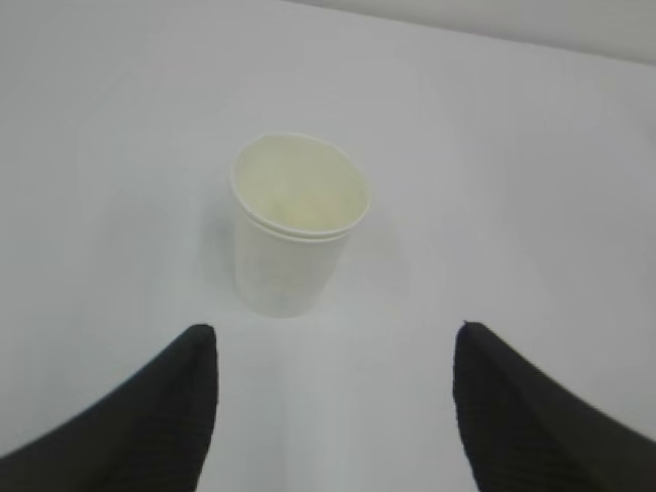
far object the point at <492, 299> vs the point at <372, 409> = the point at <492, 299>
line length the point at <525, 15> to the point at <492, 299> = 47.0 centimeters
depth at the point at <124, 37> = 46.2 centimeters
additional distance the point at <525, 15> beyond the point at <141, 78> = 22.6 centimeters
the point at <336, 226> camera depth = 28.0 centimeters
